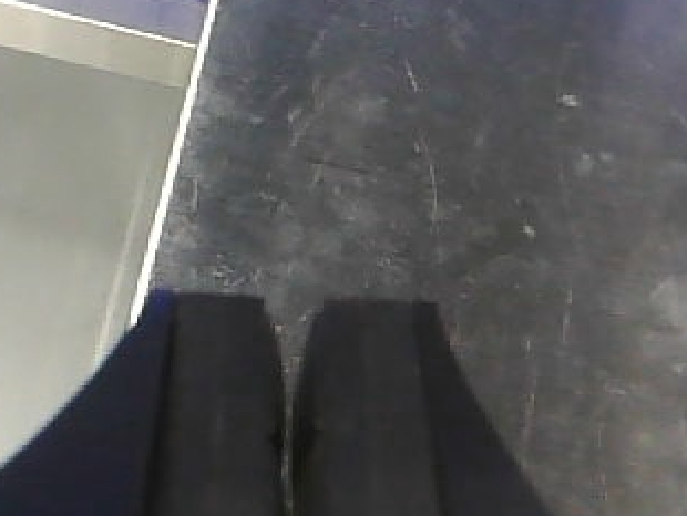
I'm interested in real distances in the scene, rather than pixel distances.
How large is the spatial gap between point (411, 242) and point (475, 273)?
1.6cm

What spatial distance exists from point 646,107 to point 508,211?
5.2 centimetres

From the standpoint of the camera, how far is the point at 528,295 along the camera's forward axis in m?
0.257

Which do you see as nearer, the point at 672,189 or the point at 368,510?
the point at 368,510

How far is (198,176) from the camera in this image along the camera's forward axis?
249mm

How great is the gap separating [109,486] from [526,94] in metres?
0.214

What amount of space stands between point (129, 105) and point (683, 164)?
0.973 metres

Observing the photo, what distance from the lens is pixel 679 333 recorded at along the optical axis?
0.261 meters

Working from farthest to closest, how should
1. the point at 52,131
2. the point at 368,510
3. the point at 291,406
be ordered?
1. the point at 52,131
2. the point at 291,406
3. the point at 368,510

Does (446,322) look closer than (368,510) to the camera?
No

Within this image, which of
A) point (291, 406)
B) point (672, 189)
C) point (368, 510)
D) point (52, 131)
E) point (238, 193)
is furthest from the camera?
point (52, 131)

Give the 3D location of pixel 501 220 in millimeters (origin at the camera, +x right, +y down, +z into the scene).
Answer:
(37, -9, 263)

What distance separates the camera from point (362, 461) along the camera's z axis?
0.303ft

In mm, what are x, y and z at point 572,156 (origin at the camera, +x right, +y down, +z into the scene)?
(56, -25, 275)

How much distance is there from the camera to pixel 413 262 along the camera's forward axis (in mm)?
253

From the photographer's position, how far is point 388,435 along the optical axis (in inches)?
3.76

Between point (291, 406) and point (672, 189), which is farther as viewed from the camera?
point (672, 189)

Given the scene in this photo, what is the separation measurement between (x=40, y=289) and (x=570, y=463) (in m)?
0.909

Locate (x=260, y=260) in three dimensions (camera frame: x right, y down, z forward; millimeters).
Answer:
(-18, 1, 245)

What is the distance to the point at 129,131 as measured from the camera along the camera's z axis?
1174mm

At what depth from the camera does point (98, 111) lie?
3.860ft

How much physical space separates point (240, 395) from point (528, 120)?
18.9 cm

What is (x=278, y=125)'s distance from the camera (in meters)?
0.260
